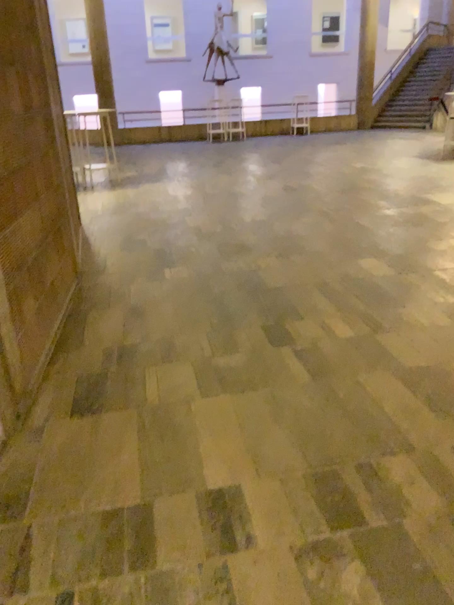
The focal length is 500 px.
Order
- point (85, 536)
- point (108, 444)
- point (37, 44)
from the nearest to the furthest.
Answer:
point (85, 536), point (108, 444), point (37, 44)

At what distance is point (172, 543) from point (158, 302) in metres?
2.15

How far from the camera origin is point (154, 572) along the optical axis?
1.58 meters

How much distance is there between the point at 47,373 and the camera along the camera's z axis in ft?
9.09

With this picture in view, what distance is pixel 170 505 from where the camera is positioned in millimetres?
1835

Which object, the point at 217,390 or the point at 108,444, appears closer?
the point at 108,444

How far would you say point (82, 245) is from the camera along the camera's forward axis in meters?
4.91

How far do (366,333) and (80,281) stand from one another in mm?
2342

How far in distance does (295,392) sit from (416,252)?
8.28 ft

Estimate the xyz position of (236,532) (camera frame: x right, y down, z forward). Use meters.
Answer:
(0.04, 0.81, 1.71)

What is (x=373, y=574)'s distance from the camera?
1536mm

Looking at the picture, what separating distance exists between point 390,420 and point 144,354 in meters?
1.43

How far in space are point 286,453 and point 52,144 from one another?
2.90 m

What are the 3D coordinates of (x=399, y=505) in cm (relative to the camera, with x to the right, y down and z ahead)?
(62, 75, 178)

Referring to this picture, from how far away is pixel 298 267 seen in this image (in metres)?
4.20

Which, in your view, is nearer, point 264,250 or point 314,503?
point 314,503

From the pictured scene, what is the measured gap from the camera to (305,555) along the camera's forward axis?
161 cm

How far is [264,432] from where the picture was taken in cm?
221

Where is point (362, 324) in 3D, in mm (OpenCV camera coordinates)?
(864, 178, 3176)

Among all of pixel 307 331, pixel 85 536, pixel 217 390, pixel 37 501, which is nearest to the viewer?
pixel 85 536

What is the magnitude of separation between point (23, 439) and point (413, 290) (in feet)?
9.09

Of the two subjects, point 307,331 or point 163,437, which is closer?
point 163,437

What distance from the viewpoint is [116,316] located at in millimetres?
3457
